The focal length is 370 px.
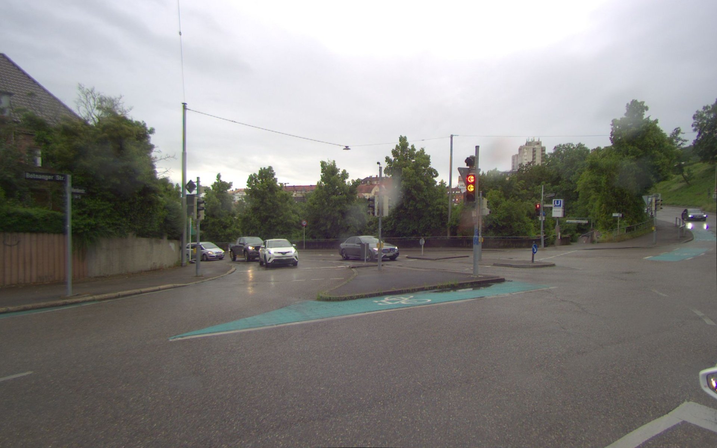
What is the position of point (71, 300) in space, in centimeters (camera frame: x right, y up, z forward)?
(-685, -168, 869)

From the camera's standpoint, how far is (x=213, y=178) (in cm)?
4934

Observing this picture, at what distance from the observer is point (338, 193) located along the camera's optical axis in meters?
38.9

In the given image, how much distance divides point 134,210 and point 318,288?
35.5 ft

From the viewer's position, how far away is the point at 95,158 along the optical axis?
12562 millimetres

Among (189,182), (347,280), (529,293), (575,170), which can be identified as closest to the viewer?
(529,293)

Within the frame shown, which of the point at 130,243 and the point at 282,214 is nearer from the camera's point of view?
the point at 130,243

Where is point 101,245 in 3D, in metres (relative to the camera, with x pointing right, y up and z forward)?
(-9.88, -0.69, 14.00)

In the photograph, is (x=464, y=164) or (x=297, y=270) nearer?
(x=464, y=164)

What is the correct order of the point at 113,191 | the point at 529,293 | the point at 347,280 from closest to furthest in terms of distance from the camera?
the point at 529,293
the point at 347,280
the point at 113,191

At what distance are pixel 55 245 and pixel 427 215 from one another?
87.2ft

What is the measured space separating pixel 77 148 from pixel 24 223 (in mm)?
2765

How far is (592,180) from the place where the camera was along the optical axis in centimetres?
3422

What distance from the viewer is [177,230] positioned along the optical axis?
19629 mm

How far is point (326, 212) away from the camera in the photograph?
39.7m

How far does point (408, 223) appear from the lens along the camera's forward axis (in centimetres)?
3388

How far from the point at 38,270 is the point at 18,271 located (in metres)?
0.58

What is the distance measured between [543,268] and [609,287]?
411 centimetres

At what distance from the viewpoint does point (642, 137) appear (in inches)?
1259

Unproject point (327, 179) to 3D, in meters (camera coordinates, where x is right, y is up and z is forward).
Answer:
(-3.69, 5.04, 40.28)

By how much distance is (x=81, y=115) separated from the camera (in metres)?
12.9

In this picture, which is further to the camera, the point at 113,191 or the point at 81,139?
the point at 113,191

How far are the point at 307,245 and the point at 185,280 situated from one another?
27375mm
